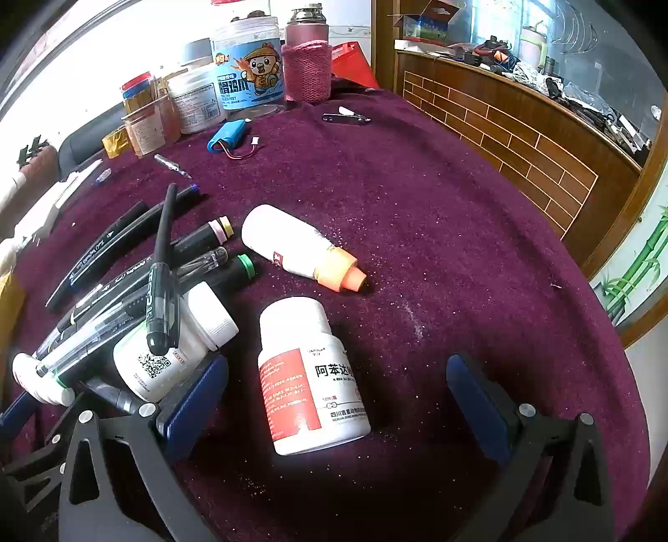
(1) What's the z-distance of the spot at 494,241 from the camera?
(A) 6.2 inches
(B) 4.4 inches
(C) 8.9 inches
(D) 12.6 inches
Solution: (A) 6.2 inches
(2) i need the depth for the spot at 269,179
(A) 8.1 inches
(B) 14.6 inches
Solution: (A) 8.1 inches
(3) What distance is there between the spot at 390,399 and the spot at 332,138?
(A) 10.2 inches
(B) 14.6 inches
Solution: (A) 10.2 inches
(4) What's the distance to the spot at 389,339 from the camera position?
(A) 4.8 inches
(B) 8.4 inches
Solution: (A) 4.8 inches
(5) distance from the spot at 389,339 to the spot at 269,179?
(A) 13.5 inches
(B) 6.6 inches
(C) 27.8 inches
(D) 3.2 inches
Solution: (B) 6.6 inches
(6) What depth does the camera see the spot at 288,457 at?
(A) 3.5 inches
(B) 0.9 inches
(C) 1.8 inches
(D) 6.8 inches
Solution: (A) 3.5 inches
